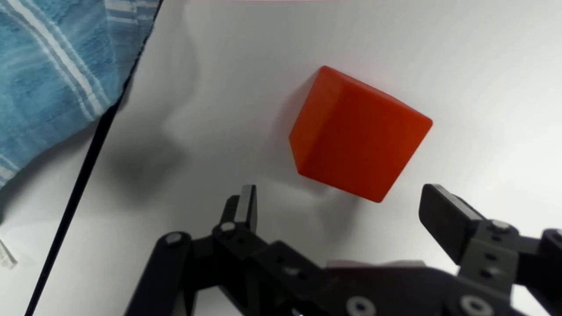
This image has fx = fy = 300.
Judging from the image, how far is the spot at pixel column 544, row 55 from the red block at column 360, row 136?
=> 13.6 centimeters
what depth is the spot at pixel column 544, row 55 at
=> 17.9 centimeters
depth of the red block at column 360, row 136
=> 14.0 centimeters
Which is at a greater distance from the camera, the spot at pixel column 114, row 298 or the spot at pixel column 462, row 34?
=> the spot at pixel column 114, row 298
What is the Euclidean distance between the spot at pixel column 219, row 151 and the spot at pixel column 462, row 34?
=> 15.9 centimeters
